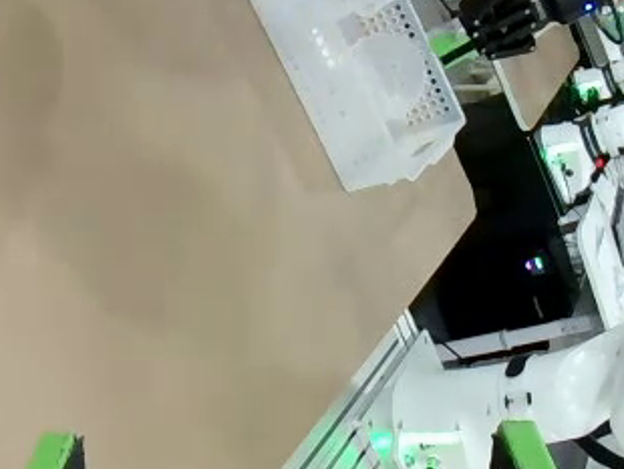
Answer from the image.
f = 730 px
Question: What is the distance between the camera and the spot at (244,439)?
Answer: 0.512 metres

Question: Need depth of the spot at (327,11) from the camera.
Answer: 0.663 metres

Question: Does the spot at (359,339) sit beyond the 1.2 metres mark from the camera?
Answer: no

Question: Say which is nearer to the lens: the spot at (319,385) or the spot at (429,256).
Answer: the spot at (319,385)

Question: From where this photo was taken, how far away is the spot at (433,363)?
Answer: 0.988 metres

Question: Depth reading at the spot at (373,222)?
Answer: 0.751 metres

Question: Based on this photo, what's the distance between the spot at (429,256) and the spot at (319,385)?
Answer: 0.286 metres

